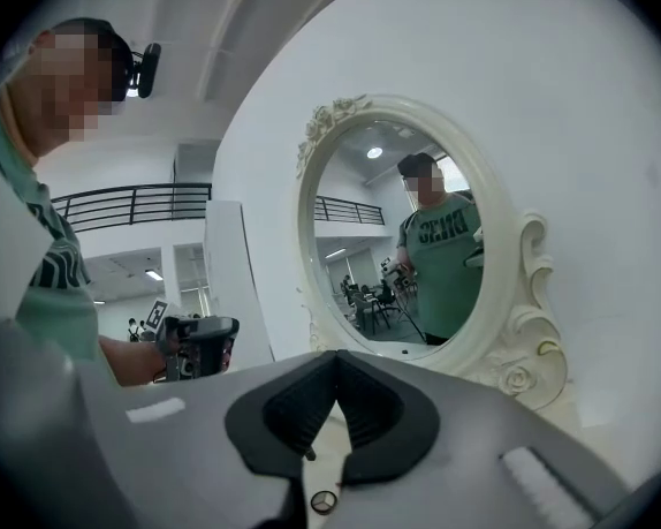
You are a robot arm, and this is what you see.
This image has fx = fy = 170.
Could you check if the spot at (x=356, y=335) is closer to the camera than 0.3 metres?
no

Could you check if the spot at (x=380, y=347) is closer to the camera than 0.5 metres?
yes

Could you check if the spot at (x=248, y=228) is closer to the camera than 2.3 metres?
yes

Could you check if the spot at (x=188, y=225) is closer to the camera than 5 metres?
yes

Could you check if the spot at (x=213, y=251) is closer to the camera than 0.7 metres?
no

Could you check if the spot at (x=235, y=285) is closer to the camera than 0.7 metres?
no

